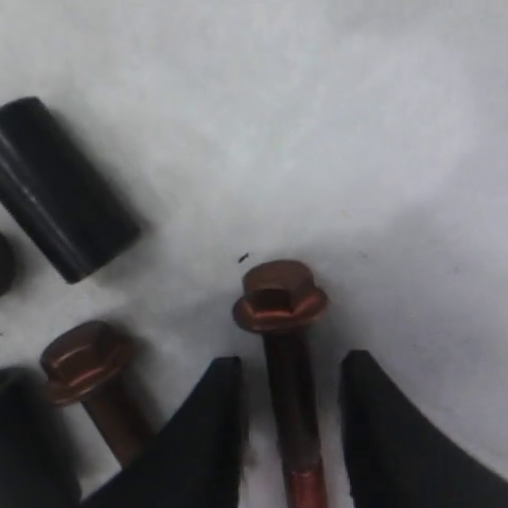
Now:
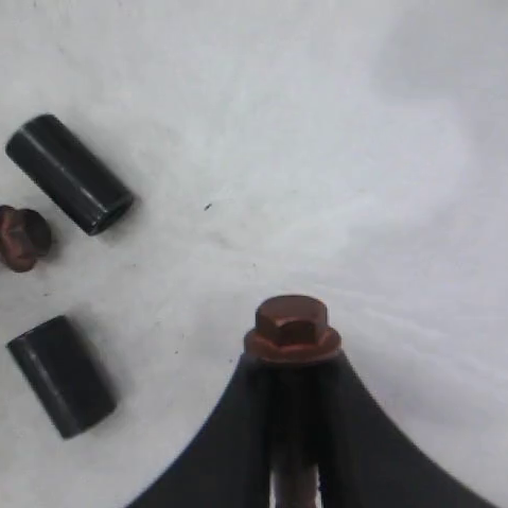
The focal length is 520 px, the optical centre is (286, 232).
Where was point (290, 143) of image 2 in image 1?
[374, 186]
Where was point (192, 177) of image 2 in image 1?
[227, 211]
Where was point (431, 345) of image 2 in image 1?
[493, 461]
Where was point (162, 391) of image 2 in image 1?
hidden
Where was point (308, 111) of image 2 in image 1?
[411, 145]
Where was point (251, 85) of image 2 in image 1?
[337, 92]
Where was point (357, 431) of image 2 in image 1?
on the gripper
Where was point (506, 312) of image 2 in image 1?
out of view
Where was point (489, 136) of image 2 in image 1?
out of view
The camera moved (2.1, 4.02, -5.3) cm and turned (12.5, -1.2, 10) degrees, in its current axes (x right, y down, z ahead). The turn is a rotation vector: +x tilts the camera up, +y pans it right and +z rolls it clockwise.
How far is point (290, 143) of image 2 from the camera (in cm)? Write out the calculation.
Same point in image 1: (374, 186)
Lens distortion: small
With the camera's turn undone = (374, 186) rotated by (-12.5, 1.2, -10) degrees = (386, 284)
Shift in y = 284 - 143 = 141 px
Pixels from centre = 284 - 232 = 52 px
Depth = (focal length × move down - pixels from centre × move ahead) / shift = (520 × 4.02 - 52 × (-5.3)) / 141 = (2090.4 - (-275.6)) / 141 = 2366 / 141 = 16.8 cm
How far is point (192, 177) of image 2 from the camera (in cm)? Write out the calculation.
Same point in image 1: (227, 211)
Lens distortion: small
With the camera's turn undone = (227, 211) rotated by (-12.5, 1.2, -10) degrees = (244, 335)
Shift in y = 335 - 177 = 158 px
Pixels from centre = 335 - 232 = 103 px
Depth = (focal length × move down - pixels from centre × move ahead) / shift = (520 × 4.02 - 103 × (-5.3)) / 158 = (2090.4 - (-545.9)) / 158 = 2636.3 / 158 = 16.7 cm
